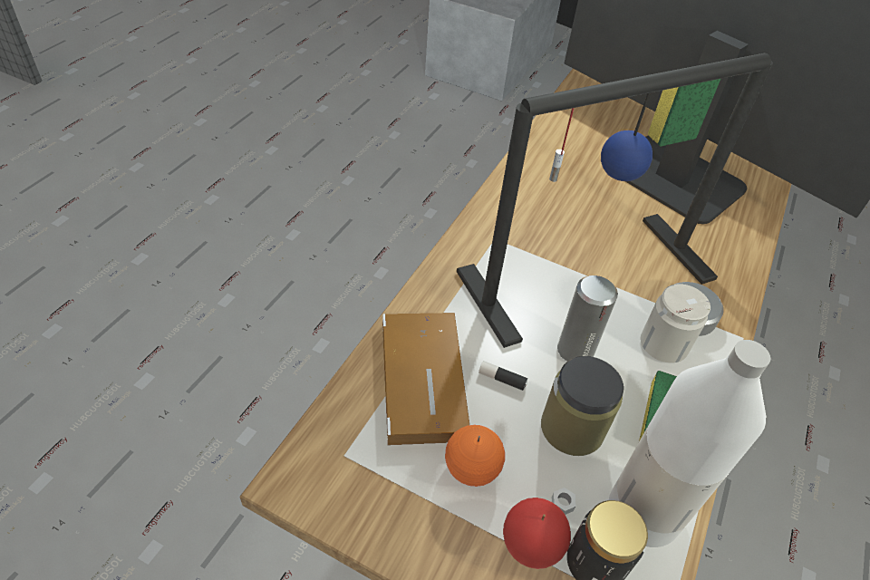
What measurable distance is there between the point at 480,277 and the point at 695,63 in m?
0.516

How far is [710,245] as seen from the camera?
114.3 cm

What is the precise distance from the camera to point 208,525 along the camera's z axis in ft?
5.397

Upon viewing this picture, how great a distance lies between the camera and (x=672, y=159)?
1211mm

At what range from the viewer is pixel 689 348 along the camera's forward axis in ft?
3.083

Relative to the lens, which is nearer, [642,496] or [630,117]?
[642,496]

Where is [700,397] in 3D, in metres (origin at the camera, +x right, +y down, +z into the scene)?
(0.240, 0.097, 0.610)

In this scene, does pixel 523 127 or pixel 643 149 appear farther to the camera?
pixel 643 149

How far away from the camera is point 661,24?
1.132 meters

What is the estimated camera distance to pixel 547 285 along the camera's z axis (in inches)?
41.31

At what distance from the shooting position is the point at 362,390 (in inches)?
35.35

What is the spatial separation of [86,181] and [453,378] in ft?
6.919

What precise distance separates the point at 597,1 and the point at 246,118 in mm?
1945

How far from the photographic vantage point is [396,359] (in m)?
0.903

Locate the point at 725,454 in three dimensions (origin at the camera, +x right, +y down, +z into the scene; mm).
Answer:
(267, 151, 619)

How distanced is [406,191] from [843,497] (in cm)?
169.2

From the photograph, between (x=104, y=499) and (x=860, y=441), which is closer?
(x=104, y=499)
